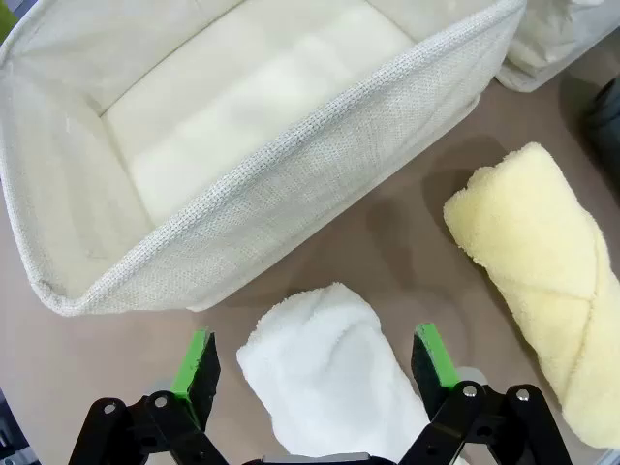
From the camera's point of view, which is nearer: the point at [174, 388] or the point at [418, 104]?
The point at [174, 388] is closest.
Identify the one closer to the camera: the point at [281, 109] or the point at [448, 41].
The point at [448, 41] is nearer the lens.
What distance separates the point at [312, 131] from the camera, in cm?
Approximately 11.2 cm.
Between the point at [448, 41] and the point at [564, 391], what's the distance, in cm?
About 21.2 cm, straight-line.
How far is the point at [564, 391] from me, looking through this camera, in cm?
Close to 16.6 cm.
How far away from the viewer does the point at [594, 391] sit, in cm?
I'd estimate 14.8 cm.
